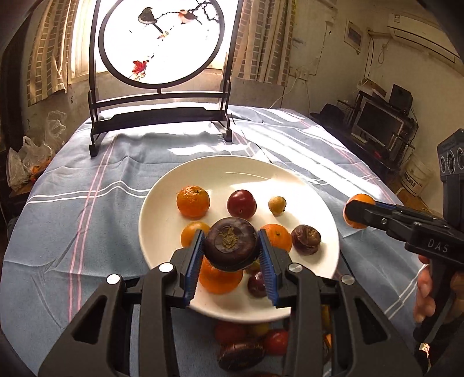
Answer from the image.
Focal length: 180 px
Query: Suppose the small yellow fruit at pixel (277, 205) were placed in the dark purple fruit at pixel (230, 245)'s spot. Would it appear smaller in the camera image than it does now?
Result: no
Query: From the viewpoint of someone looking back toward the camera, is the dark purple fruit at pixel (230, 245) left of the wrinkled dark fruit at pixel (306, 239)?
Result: no
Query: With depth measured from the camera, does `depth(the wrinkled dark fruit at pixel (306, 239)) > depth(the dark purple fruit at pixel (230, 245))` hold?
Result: yes
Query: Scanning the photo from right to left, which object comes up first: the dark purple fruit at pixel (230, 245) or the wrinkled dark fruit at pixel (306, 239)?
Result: the wrinkled dark fruit
